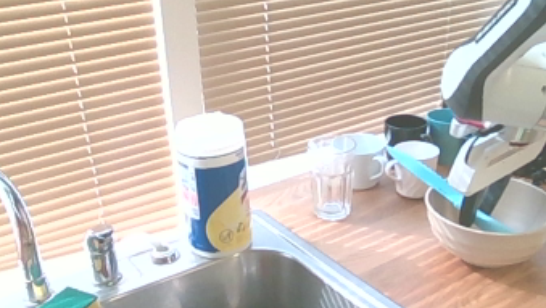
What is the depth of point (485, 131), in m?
0.850
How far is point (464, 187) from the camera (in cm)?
86.7
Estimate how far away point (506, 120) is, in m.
0.757
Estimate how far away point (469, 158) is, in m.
0.853
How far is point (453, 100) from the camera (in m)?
0.758
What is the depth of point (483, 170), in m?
0.869
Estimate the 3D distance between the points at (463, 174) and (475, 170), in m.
0.019
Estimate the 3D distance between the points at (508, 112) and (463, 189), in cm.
15.7
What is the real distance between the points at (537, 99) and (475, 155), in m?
0.136
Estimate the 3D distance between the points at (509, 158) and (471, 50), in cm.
25.1
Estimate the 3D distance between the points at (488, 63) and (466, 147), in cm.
18.2
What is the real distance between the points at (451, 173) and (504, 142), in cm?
8.2
